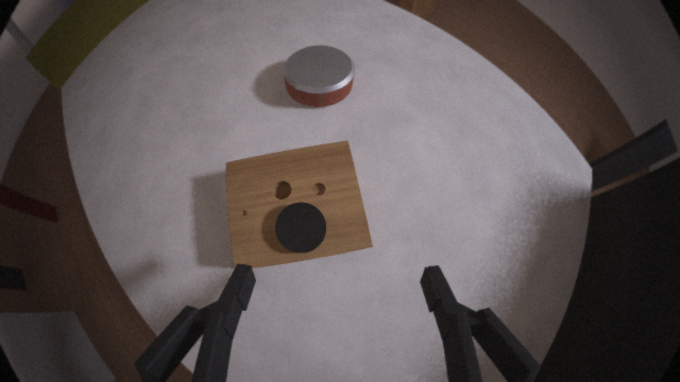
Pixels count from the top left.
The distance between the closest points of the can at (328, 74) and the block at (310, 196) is 3 inches.
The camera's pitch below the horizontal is 73 degrees.
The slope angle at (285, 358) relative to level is 0 degrees.
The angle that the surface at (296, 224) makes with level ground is 0 degrees.
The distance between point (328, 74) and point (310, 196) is 6 inches.
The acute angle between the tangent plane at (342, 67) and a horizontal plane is 0 degrees.
